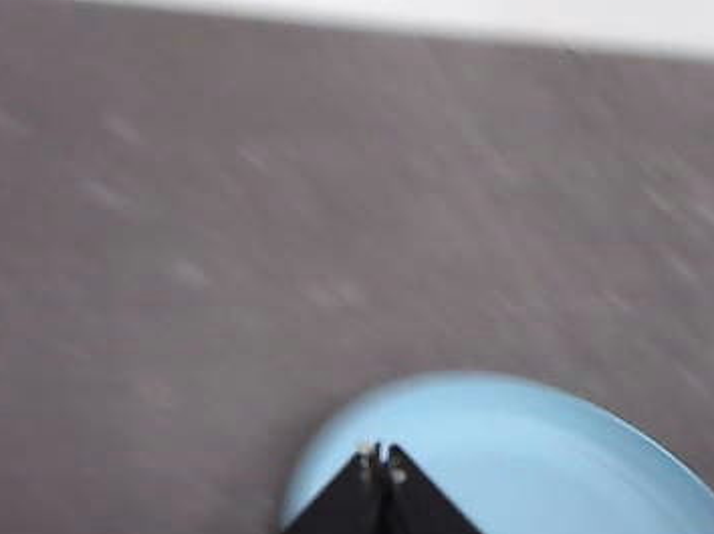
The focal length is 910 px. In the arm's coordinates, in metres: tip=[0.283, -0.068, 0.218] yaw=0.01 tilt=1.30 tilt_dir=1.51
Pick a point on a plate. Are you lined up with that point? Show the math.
Plate: pixel (573, 492)
Where the gripper would land if lowered vertically: below the picture
Offset right in the picture ≈ 0.138 m
Offset up in the picture ≈ 0.191 m
Picture right, in the arm's axes = (cos(yaw), sin(yaw)) = (cos(0.01), sin(0.01)) = (1.000, 0.010)
Picture up, in the arm's axes = (-sin(yaw), cos(yaw)) = (-0.010, 1.000)
Move = offset right × picture right + offset up × picture up = 0.138 × (1.000, 0.010) + 0.191 × (-0.010, 1.000) = (0.136, 0.192) m
New position = tip + move = (0.283, -0.068) + (0.136, 0.192) = (0.419, 0.124) m
Length of the move = √(0.136² + 0.192²) = 0.235 m
Lined up (within 0.02 m)? 0.235 ≥ 0.02, so no
